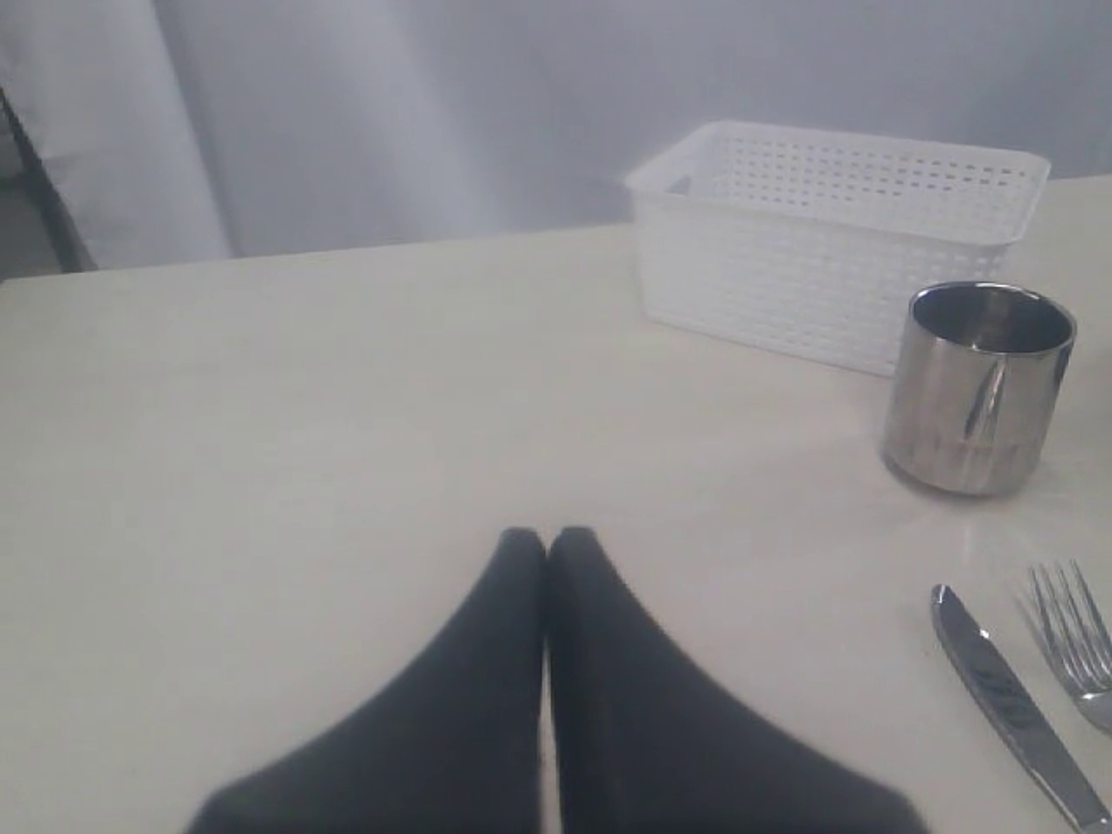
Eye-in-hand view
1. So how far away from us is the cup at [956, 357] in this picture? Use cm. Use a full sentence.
From the lens, the cup at [956, 357] is about 36.1 cm away.
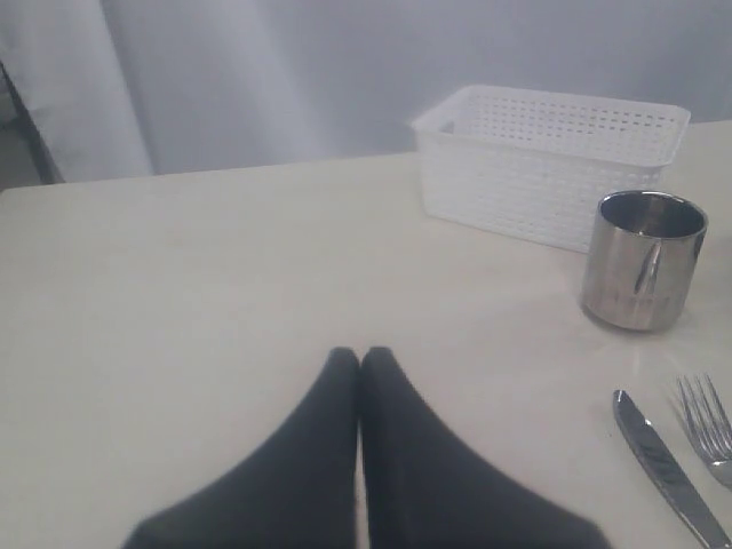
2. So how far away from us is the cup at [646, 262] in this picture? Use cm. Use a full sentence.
From the lens, the cup at [646, 262] is about 36.4 cm away.
